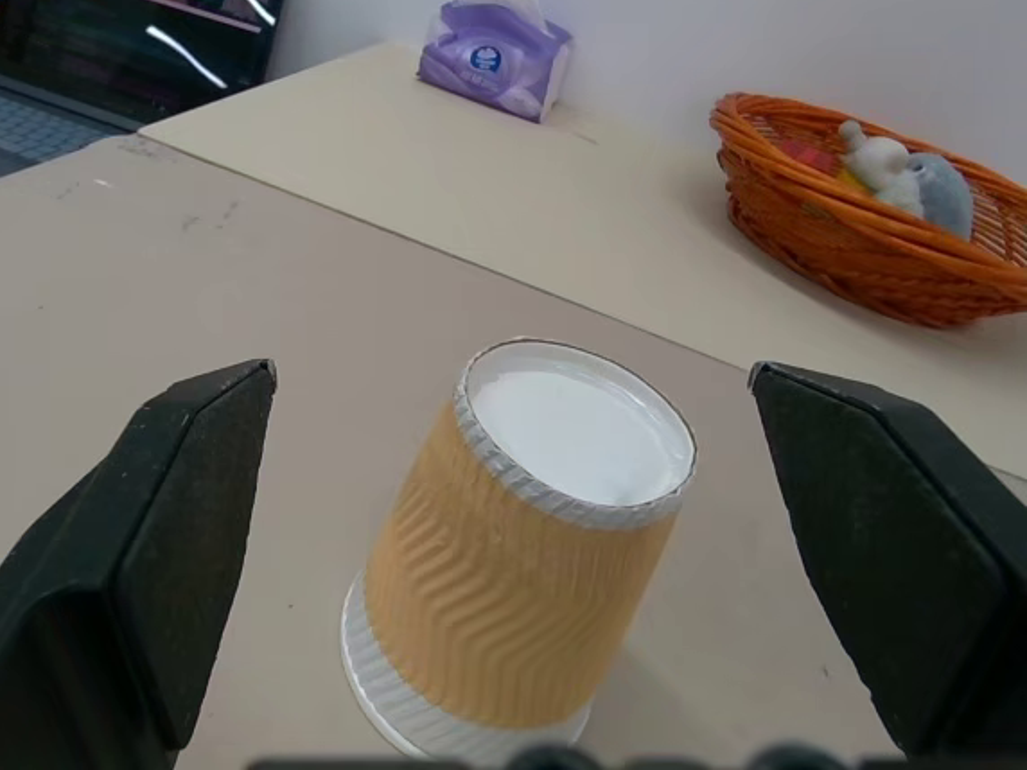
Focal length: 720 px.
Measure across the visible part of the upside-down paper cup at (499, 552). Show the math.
Real size ≈ 6.1 cm
Endpoints: (394, 504), (632, 614)
Apparent size = √((632 − 394)² + (614 − 504)²) = 262 px
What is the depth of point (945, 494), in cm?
6.6
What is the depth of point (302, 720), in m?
0.160
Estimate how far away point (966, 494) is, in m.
0.065
